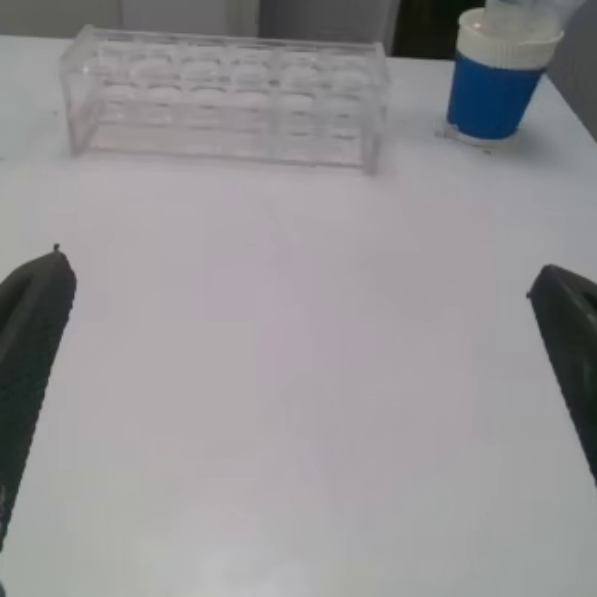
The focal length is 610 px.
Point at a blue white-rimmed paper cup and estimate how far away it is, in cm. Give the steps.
Position in the image: (499, 64)
Edges: (478, 143), (507, 39)
Size in the image = sqrt((507 - 478)^2 + (143 - 39)^2) = 108 px
Real size: about 8.3 cm
Distance = focal length * real size / size in the image = 610 * 8.3 / 108 = 46.9 cm
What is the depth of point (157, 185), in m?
0.44
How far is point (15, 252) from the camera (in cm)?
38.1
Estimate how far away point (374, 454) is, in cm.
28.2
